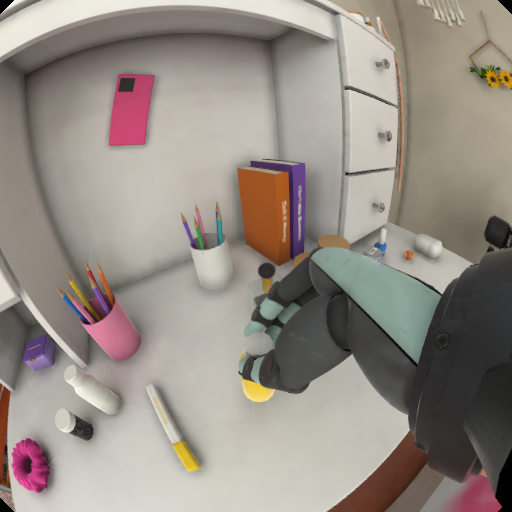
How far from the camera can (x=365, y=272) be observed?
71 mm

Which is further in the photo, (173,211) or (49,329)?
(173,211)

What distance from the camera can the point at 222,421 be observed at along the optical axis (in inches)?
7.86

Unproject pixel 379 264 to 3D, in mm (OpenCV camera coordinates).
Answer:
(50, 3, 75)

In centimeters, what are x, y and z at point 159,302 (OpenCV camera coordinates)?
(-19.2, 9.3, 38.7)

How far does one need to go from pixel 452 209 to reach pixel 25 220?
1.646 meters

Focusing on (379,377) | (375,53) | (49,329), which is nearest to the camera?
(379,377)

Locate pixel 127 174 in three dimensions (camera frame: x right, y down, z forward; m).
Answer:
(-0.256, -0.162, 0.348)

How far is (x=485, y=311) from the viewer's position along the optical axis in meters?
0.022

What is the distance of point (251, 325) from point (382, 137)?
1.553 ft

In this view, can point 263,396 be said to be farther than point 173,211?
No

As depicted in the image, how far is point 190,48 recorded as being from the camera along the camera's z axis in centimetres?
27.7

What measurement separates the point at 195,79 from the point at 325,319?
48.9 cm

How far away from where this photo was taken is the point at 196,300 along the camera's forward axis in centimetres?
38.7

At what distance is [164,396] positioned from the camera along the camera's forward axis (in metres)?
0.226

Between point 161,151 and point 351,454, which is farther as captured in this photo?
point 161,151

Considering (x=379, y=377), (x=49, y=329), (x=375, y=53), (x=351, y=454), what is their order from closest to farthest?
(x=379, y=377) < (x=351, y=454) < (x=49, y=329) < (x=375, y=53)

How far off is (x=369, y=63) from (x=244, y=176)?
0.386m

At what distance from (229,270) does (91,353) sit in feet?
1.045

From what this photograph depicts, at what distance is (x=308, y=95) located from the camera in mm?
350

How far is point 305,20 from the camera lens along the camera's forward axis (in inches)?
7.27

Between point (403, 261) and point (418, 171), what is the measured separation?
3.181 ft

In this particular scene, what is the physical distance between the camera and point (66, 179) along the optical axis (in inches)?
10.84
